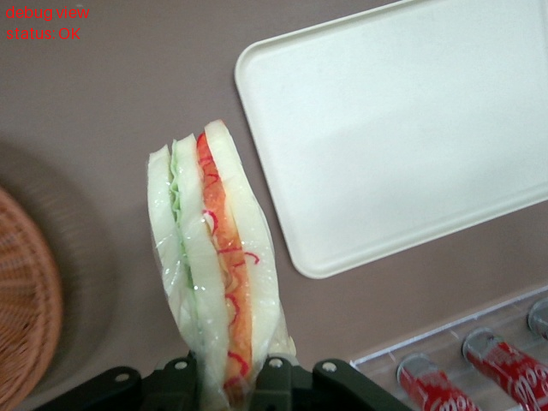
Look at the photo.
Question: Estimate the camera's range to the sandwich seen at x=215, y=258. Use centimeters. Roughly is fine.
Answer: 13 cm

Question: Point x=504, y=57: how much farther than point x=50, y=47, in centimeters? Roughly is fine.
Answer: 5 cm

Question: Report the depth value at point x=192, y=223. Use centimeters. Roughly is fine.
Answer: 14 cm

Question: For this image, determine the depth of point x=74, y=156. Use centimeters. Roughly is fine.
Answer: 35 cm

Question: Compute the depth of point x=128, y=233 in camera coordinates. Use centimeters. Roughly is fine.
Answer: 36 cm

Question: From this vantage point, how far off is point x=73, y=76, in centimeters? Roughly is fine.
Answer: 34 cm

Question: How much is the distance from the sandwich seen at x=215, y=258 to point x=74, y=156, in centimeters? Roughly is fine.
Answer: 29 cm

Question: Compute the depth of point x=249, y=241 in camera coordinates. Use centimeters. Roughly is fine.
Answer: 14 cm

